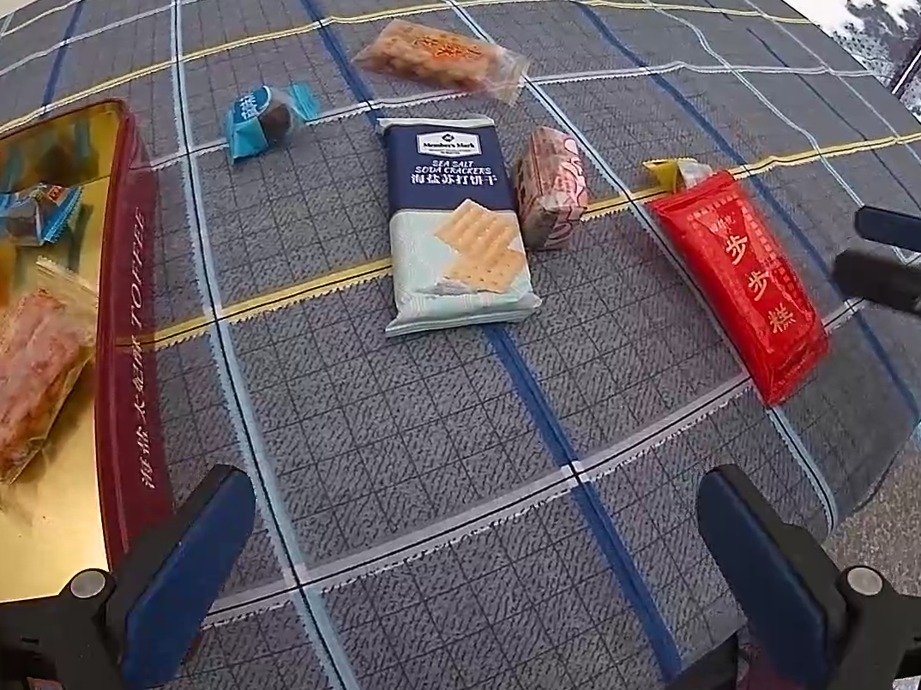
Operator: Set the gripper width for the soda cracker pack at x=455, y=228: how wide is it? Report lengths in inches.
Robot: 2.2 inches
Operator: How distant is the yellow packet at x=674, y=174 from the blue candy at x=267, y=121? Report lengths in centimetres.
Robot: 21.6 centimetres
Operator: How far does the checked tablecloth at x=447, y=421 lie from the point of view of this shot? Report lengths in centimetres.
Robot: 19.1 centimetres
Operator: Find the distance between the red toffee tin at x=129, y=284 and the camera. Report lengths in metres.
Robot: 0.168 metres
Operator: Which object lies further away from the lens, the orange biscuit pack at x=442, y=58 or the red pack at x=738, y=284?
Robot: the orange biscuit pack
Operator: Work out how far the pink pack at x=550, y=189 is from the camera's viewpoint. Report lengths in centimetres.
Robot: 21.8 centimetres
